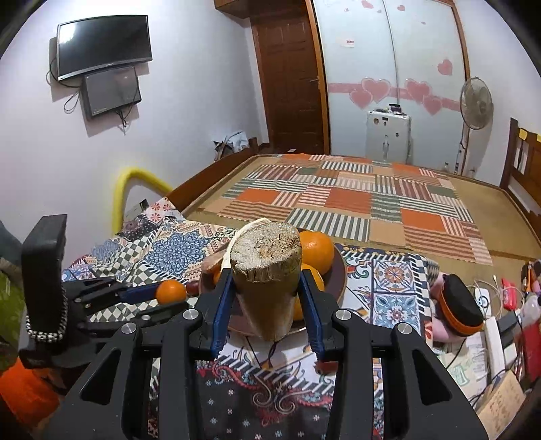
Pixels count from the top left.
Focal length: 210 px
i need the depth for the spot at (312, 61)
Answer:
190 cm
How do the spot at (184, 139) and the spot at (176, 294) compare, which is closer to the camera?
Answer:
The spot at (176, 294)
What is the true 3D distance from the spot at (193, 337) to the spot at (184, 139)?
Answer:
179 cm
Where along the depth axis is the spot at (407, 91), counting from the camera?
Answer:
126 cm
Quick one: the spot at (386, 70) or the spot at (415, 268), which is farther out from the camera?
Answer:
The spot at (386, 70)
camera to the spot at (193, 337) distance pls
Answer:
7 cm
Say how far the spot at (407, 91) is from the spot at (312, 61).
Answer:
123 cm
